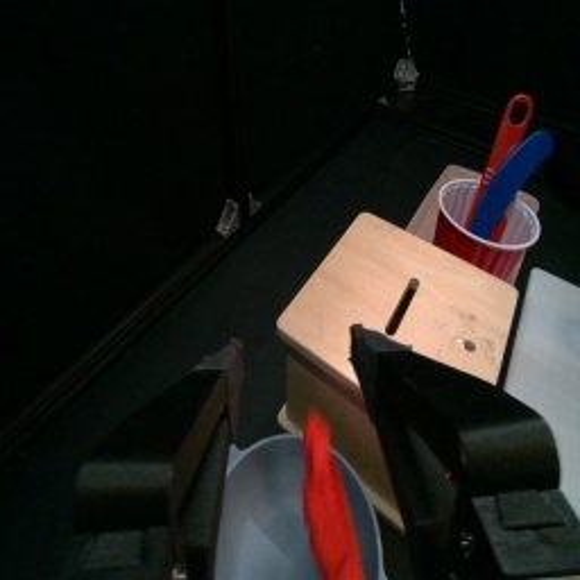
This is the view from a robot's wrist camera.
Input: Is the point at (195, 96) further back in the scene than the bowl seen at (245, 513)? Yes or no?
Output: yes
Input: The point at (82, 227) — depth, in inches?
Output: 14.9 inches
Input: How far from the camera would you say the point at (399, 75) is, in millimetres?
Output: 796 millimetres
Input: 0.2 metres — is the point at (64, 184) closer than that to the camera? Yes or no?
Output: no
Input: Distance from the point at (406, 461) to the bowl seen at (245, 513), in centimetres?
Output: 22.9 centimetres
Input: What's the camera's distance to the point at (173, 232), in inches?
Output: 18.6 inches
